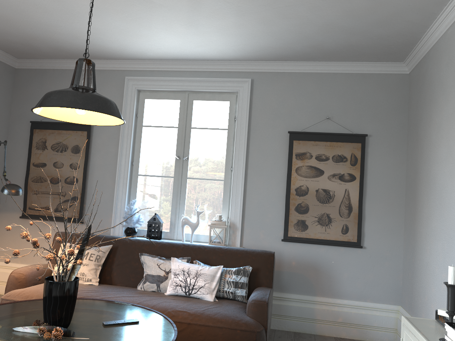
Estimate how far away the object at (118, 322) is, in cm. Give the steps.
Edge pixels: (102, 324), (139, 321)
True size ≈ 21.7 cm
Size in pixels = √((139 - 102)² + (324 - 321)²) = 37 px
Focal length ≈ 390 px
Distance from the camera = focal length · true size / size in pixels = 390 · 21.7 / 37 = 228.7 cm
